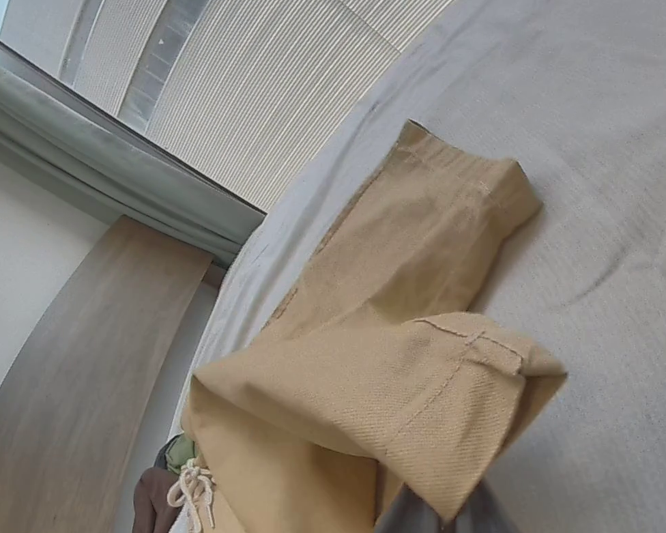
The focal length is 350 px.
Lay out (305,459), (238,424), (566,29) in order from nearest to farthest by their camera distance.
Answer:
1. (305,459)
2. (238,424)
3. (566,29)

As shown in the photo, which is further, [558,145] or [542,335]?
[558,145]

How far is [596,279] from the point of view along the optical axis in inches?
3.94

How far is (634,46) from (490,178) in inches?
4.83

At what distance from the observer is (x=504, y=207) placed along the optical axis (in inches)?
5.58

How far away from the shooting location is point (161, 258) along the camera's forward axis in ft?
4.252

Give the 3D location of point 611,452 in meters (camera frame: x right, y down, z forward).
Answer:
(0.075, 0.054, 0.070)

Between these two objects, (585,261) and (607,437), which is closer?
(607,437)

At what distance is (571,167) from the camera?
0.445ft

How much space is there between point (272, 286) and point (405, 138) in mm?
331

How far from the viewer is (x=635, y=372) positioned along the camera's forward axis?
0.244ft

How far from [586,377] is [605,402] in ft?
0.037

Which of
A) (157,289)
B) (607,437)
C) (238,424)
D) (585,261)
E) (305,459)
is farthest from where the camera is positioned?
(157,289)

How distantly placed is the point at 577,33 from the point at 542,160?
132mm

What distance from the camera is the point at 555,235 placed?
127 millimetres

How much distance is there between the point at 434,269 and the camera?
0.539ft

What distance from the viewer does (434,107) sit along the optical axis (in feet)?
1.148

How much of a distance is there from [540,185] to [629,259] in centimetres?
7.0

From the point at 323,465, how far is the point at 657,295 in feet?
0.448

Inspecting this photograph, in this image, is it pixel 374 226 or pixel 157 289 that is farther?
pixel 157 289

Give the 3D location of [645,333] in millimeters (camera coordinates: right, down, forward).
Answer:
(91, 20, 76)

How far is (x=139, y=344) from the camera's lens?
105.8 cm

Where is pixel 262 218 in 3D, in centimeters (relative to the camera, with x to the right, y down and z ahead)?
(-25.9, -17.4, 131.8)
